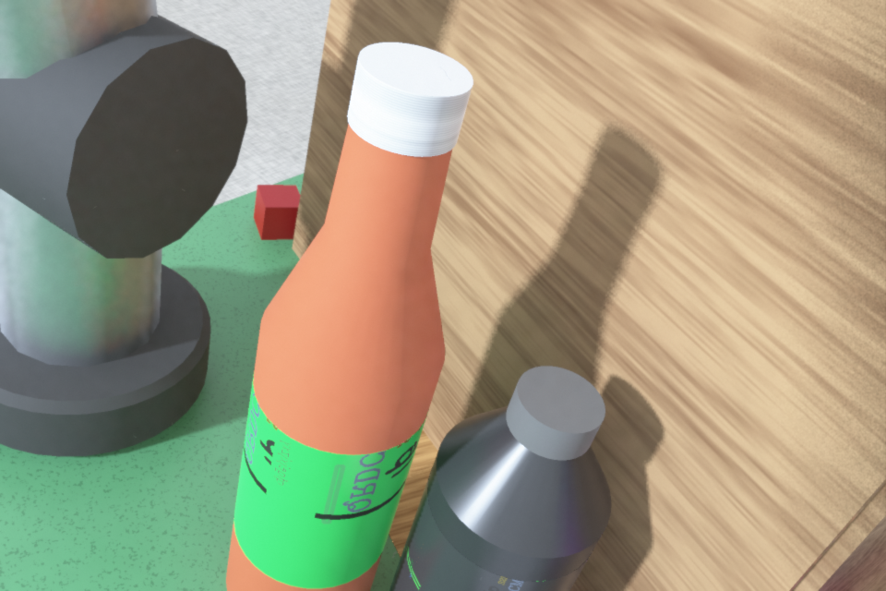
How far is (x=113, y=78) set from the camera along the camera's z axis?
0.27 m

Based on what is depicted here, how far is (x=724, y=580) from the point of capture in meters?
0.29

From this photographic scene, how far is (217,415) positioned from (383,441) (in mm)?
174

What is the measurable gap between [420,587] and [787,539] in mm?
129

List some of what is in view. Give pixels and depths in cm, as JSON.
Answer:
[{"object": "bottle", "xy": [513, 494], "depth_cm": 27.5}]

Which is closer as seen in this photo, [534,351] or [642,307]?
[642,307]

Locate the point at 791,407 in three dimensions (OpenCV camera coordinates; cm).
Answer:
(10.4, 3.4, 25.3)

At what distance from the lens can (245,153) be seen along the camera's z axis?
75.59 inches

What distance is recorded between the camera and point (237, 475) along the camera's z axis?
38.8 cm

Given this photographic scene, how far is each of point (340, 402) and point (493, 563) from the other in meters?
0.08

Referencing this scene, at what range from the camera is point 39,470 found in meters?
0.37

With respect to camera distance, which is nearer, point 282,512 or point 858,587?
point 282,512

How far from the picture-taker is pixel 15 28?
0.27 meters

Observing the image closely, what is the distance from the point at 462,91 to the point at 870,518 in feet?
0.55

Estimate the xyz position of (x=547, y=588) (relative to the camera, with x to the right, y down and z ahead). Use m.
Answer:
(0.036, 0.100, 0.289)

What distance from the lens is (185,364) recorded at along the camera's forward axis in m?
0.39

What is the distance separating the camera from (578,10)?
0.29 metres

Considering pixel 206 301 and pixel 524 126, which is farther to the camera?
pixel 206 301
